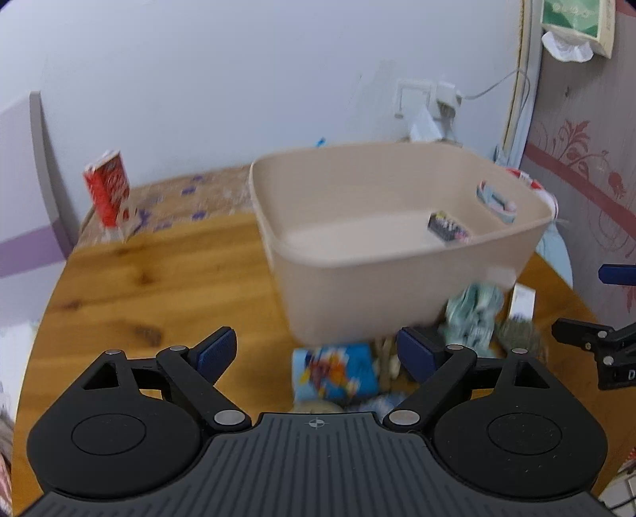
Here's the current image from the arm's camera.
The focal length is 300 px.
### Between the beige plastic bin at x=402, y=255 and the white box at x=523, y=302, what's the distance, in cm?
21.2 cm

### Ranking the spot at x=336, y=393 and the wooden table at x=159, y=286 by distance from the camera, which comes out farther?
the wooden table at x=159, y=286

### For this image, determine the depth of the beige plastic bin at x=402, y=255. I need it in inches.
6.9 in

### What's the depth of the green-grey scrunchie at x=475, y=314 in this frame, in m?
0.221 m

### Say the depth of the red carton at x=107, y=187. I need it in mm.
328 mm

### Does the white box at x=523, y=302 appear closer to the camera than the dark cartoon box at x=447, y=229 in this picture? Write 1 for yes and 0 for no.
1

